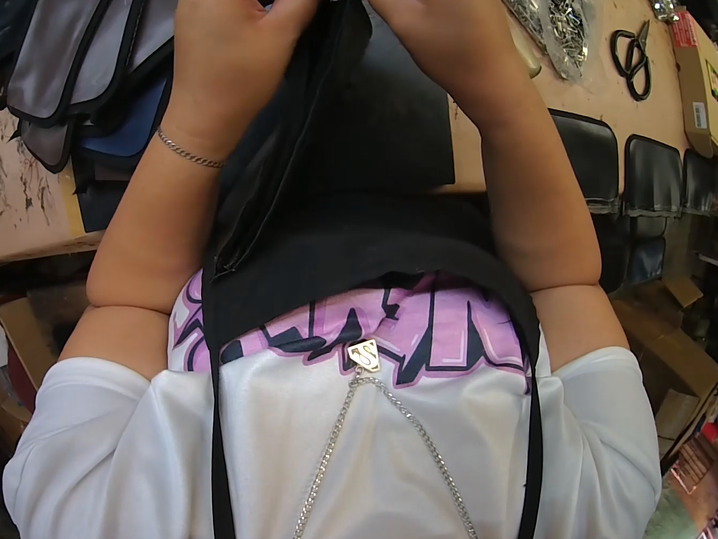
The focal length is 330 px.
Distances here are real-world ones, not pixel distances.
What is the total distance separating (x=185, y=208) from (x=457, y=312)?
181 mm

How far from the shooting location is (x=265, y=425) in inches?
5.60

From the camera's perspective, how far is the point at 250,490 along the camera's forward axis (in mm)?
120

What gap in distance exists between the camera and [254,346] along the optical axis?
0.17m

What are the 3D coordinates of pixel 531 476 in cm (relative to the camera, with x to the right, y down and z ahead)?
(10.1, 11.3, 13.9)

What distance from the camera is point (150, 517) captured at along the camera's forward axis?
94mm

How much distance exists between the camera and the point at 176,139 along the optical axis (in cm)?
15.8

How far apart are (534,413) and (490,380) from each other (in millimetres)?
44

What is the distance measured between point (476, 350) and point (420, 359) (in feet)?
0.11

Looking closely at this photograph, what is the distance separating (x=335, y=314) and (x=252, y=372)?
0.06 meters

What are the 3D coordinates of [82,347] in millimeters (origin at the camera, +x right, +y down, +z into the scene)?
(-179, 53, 155)

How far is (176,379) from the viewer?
14.4cm

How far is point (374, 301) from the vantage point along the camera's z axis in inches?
7.14

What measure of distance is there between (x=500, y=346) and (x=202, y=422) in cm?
17.1

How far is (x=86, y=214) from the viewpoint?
270 millimetres

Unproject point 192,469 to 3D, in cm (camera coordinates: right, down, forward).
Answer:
(-7.5, 9.6, 12.0)

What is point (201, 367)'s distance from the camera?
0.16 metres
